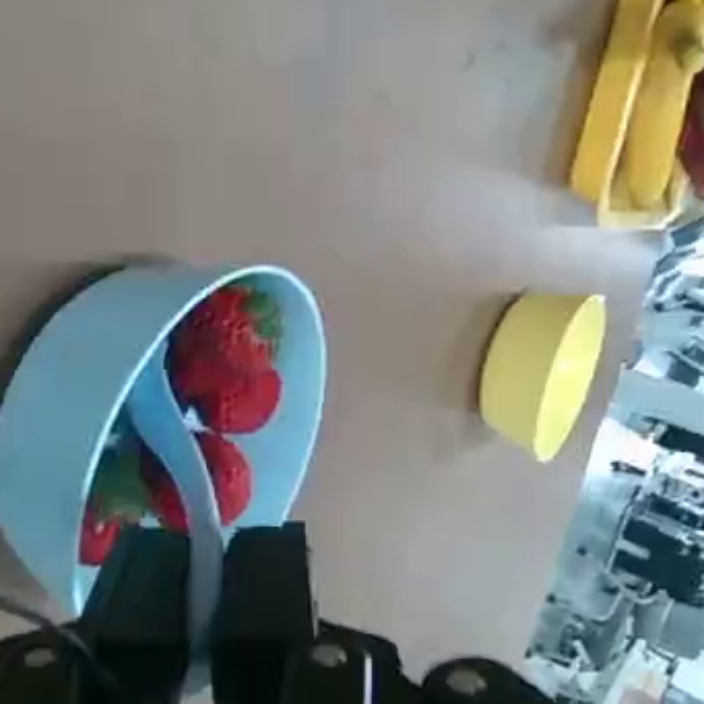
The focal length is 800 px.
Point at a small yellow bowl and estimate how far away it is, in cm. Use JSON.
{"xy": [548, 343], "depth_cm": 49.3}
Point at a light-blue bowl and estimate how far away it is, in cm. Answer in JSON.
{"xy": [93, 360], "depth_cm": 19.7}
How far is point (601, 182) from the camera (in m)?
0.529
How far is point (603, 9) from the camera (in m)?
0.513
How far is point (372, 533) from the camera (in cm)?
46.8
